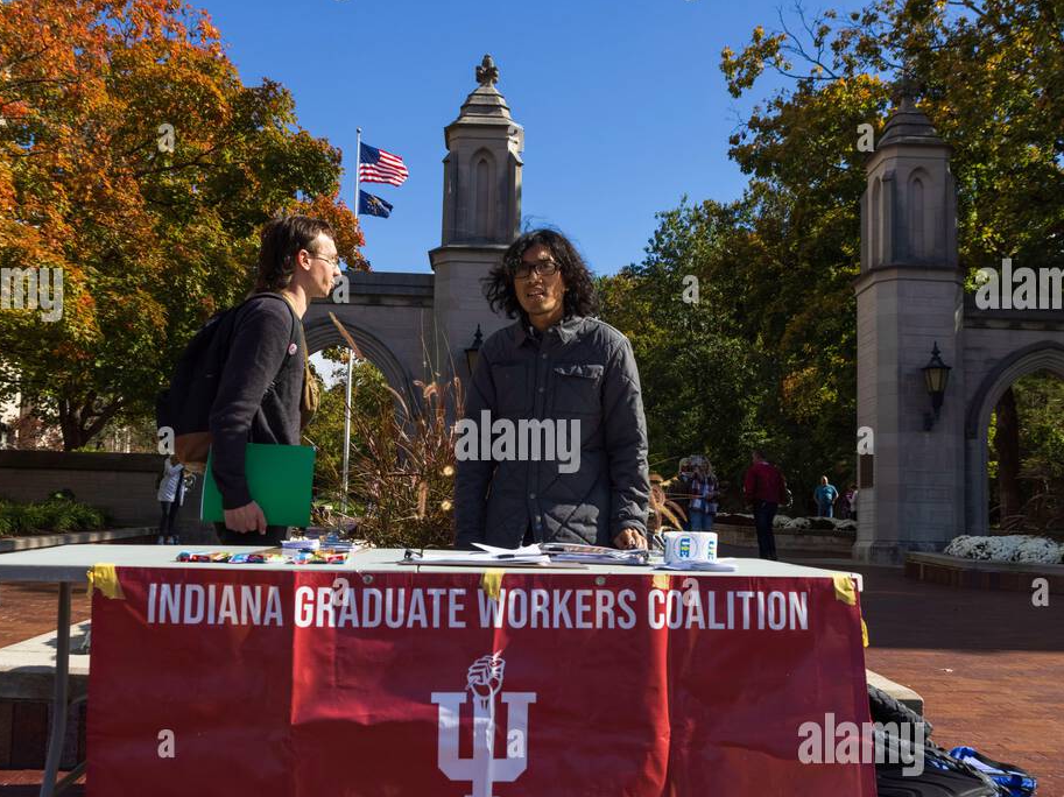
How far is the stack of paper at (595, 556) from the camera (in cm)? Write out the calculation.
Edges: (544, 552), (649, 557)
True size ≈ 34.3 cm
Size in the image = √((649 − 544)² + (557 − 552)²) = 105 px
Focal length ≈ 960 px
Distance = focal length × true size ÷ size in the image = 960 × 34.3 ÷ 105 = 313.6 cm
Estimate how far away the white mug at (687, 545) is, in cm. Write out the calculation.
Edges: (663, 547), (717, 547)
True size ≈ 16.9 cm
Size in the image = 717 − 663 = 54 px
Distance = focal length × true size ÷ size in the image = 960 × 16.9 ÷ 54 = 300.4 cm
